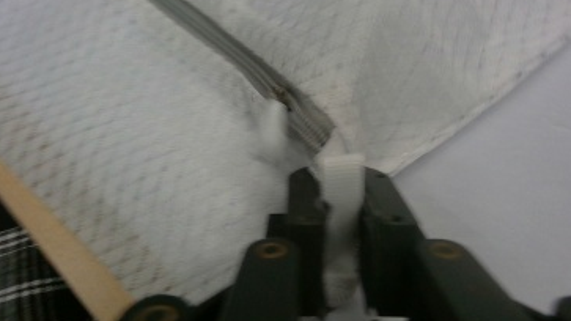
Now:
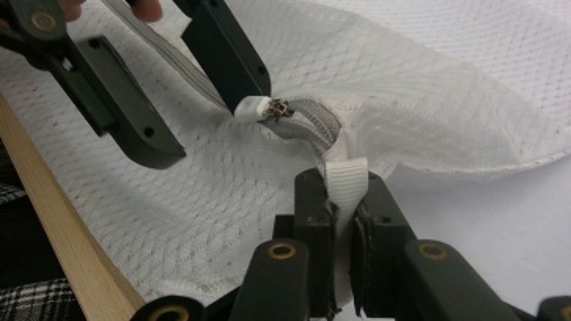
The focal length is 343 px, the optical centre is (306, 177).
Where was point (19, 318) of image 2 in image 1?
out of view
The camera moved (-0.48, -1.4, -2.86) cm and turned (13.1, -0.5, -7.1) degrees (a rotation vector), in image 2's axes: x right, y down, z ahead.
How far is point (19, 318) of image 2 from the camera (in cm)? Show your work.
Same point in image 1: out of view, so can't triangulate
Estimated depth ≈ 20.3 cm
